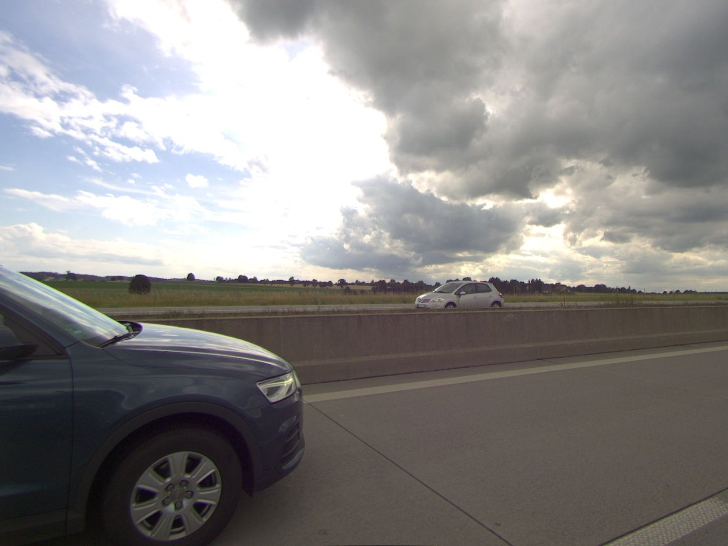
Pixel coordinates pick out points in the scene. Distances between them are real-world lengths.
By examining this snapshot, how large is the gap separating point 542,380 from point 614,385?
0.96m

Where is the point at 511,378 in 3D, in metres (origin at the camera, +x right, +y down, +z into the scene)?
(2.26, 1.50, 6.48)

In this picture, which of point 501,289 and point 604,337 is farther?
point 501,289

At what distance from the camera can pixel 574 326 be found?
29.8 ft

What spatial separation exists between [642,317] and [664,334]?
0.97 meters

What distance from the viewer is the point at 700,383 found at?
635cm

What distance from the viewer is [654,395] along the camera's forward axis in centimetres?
558

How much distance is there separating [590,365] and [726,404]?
7.70ft

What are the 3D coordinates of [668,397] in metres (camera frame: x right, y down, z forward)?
(3.94, 1.52, 5.48)

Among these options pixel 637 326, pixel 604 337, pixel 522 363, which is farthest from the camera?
pixel 637 326

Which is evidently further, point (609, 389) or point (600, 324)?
point (600, 324)

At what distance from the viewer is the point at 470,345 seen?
7.68m

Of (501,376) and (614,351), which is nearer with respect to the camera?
(501,376)

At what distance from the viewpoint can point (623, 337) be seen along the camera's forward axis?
32.2ft

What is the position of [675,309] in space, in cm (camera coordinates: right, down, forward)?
(811, 89, 1102)

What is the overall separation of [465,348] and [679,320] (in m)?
7.28

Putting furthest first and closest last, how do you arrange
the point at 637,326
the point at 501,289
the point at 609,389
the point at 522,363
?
the point at 501,289 → the point at 637,326 → the point at 522,363 → the point at 609,389

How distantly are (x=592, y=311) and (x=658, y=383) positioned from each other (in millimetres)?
3350

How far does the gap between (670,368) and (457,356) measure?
146 inches

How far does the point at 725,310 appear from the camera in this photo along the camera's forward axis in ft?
40.0

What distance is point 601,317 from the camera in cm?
956

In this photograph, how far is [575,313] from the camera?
921 centimetres

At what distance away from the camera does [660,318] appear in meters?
10.6
